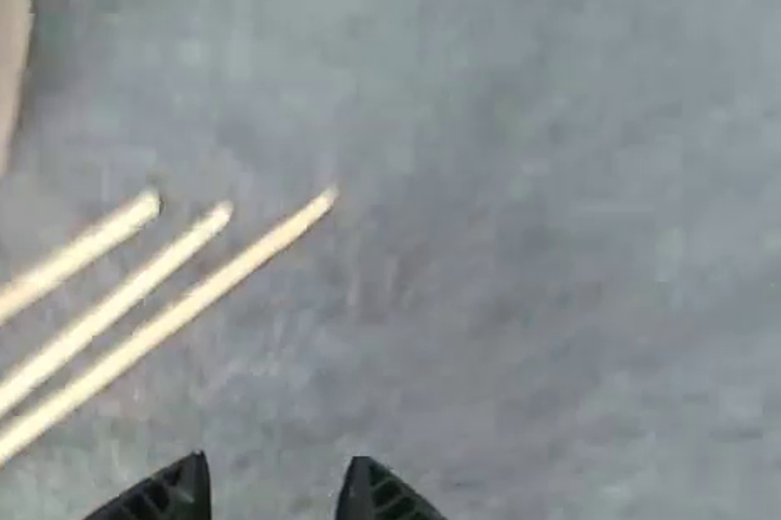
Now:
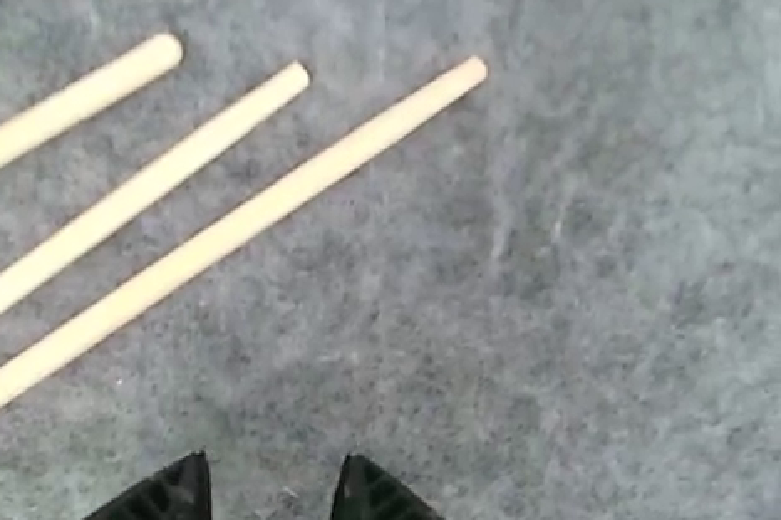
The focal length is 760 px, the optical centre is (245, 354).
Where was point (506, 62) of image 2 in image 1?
[349, 193]
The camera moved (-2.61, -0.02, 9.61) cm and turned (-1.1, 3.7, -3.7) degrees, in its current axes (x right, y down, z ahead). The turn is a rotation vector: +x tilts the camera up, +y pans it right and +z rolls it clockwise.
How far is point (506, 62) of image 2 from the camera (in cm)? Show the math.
Same point in image 1: (349, 193)
Lens distortion: small
Corrected for the turn = (349, 193) rotated by (1.1, -3.7, 3.7) degrees = (310, 184)
Shift in x = 310 - 506 = -196 px
Pixels from centre = 310 - 245 = 65 px
Depth = (focal length * move right - pixels from centre * move ahead) / shift = (760 * (-2.61) - 65 * 9.61) / (-196) = (-1983.6 - 624.65) / (-196) = -2608.25 / (-196) = 13.3 cm
